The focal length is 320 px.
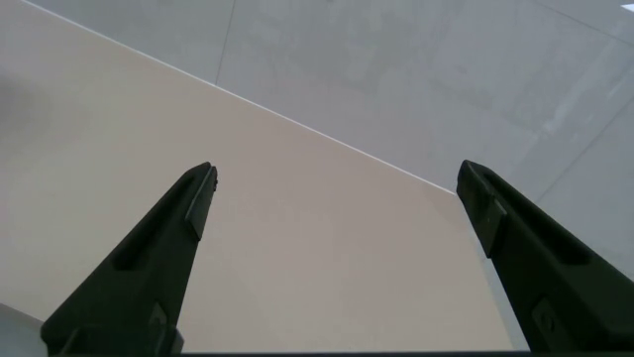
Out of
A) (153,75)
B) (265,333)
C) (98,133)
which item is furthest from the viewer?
(153,75)

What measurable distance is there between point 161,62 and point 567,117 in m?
0.80

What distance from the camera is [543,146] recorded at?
26.70 inches

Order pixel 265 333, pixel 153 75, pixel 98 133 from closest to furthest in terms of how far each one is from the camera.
pixel 265 333 → pixel 98 133 → pixel 153 75

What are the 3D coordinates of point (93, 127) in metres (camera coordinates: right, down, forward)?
(-0.291, -0.072, 0.415)

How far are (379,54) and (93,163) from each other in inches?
21.13

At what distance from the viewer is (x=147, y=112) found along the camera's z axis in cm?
47.7

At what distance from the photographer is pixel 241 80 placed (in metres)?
0.73

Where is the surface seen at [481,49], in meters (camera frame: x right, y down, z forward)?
(0.316, -0.255, 0.611)

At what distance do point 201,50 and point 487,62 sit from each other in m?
0.60

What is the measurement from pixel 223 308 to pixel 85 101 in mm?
367

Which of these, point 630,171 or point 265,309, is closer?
point 265,309

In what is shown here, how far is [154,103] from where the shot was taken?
49.9 cm

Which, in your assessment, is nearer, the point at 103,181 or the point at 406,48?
the point at 103,181

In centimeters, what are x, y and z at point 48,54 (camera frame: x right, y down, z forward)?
(-43.2, -20.7, 51.0)

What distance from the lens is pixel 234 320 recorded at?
29.7 cm

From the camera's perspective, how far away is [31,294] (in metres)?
0.26

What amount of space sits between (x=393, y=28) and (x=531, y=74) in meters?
0.28

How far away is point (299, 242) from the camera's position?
0.39m

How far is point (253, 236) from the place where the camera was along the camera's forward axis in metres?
0.38

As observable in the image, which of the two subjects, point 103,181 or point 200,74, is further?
point 200,74

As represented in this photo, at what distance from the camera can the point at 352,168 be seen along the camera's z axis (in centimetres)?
55.9

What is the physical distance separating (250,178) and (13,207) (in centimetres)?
24.5
